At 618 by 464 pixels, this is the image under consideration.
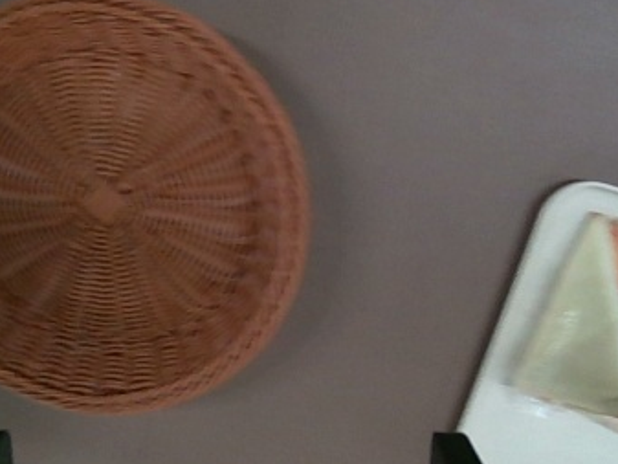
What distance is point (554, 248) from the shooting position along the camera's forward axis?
0.526 metres

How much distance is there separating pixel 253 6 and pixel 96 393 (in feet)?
0.977

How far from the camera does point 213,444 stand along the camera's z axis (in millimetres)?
575

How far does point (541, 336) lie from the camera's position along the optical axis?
1.779ft

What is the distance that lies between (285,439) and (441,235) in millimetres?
205

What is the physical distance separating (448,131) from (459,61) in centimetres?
4.9

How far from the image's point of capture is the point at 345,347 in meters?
0.552

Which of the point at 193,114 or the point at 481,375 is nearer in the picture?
the point at 193,114

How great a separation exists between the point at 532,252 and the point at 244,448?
27.2 centimetres

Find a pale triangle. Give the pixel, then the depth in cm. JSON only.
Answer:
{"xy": [602, 351], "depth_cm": 53.0}

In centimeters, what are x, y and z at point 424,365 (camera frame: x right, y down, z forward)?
(8.9, 10.3, 55.5)

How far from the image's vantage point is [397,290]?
0.540 metres

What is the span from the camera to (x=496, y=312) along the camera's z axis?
54.4cm

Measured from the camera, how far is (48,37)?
0.471 m

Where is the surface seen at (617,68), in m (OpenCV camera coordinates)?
(0.213, -0.113, 0.498)

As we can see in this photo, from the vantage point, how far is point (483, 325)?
0.546m

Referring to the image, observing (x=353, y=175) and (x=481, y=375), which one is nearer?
(x=353, y=175)
